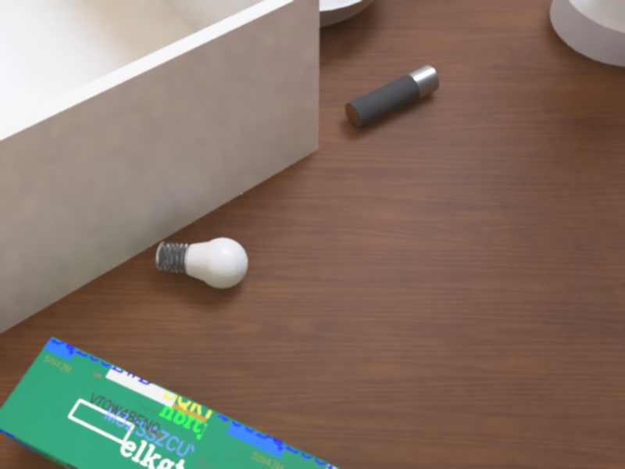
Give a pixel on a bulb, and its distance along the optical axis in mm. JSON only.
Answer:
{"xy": [205, 261], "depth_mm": 327}

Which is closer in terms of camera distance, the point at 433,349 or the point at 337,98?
the point at 433,349

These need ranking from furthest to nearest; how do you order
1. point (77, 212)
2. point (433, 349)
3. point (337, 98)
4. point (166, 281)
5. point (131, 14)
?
point (131, 14) → point (337, 98) → point (166, 281) → point (433, 349) → point (77, 212)

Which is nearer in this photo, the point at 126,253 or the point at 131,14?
the point at 126,253

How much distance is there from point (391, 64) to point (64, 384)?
0.989 feet

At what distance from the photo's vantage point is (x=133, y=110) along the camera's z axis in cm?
28.0

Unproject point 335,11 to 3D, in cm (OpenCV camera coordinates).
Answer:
(1.6, -15.1, 41.6)

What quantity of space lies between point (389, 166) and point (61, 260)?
0.661ft

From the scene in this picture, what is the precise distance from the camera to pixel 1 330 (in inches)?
13.02

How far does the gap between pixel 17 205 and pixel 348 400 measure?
0.599ft

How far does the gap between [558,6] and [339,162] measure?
20.7 centimetres

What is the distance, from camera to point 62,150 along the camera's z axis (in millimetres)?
270

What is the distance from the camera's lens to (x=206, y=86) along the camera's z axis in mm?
298

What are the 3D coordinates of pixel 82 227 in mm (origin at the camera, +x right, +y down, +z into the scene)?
(-117, -3, 313)

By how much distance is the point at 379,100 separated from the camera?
15.69 inches

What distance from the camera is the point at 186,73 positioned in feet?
0.931

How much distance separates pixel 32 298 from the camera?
12.92 inches

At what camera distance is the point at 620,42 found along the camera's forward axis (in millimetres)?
419
